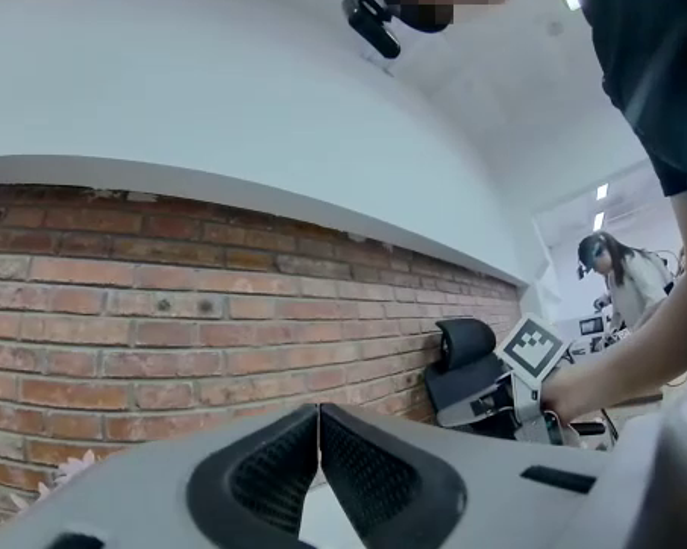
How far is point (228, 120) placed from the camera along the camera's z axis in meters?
0.422

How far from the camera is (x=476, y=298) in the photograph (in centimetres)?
127.1

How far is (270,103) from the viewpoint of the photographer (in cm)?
51.9

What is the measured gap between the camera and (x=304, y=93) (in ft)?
2.046

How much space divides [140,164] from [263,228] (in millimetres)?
316

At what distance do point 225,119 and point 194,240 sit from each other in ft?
0.931

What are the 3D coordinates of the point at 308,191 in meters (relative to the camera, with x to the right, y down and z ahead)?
(-0.076, -0.188, 0.499)

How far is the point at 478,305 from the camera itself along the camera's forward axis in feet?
4.133

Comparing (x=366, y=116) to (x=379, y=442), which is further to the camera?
(x=366, y=116)

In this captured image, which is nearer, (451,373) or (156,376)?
(156,376)

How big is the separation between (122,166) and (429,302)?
1038 millimetres

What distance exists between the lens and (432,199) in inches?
35.30

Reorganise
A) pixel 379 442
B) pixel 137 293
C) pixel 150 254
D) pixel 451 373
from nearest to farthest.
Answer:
pixel 379 442 → pixel 137 293 → pixel 150 254 → pixel 451 373

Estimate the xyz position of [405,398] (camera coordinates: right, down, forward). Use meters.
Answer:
(0.211, 0.399, 0.681)

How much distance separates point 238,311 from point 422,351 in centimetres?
65.6

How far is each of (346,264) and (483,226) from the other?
1012mm

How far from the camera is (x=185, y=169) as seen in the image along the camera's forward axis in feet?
1.125

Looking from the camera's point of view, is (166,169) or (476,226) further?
(476,226)

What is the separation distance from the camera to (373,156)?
72.1 centimetres

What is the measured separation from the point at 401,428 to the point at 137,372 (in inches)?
18.50

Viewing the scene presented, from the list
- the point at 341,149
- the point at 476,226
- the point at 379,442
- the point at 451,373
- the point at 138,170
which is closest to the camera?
the point at 379,442

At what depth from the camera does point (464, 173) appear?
1.377 meters

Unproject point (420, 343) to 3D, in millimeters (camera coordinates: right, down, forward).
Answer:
(289, 251, 809)
